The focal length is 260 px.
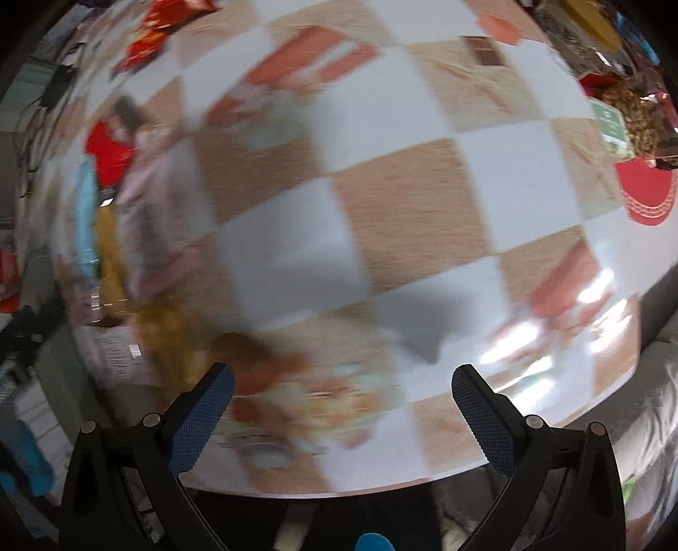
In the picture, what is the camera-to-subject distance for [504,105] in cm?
8.4

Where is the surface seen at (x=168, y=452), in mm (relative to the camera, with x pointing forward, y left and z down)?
(53, 51, 48)

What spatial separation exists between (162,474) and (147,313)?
11.8 cm

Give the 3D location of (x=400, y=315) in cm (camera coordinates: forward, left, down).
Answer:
(11.0, -2.5, 1.1)

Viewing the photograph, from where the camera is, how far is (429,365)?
112mm

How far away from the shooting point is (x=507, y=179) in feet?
0.30

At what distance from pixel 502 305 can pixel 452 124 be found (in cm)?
8.4

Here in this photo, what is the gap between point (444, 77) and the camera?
8.6cm

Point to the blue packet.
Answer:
(87, 221)

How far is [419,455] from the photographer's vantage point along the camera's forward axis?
0.12 metres

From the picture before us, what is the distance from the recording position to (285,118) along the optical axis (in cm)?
9.8

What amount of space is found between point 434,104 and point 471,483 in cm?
22.0

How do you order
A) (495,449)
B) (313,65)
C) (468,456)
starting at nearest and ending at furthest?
1. (495,449)
2. (313,65)
3. (468,456)

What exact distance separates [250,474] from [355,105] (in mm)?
225

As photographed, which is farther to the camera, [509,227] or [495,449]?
[509,227]

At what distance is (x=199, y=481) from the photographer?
154 mm

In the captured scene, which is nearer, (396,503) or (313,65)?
(313,65)

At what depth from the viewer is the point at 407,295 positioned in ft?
0.35
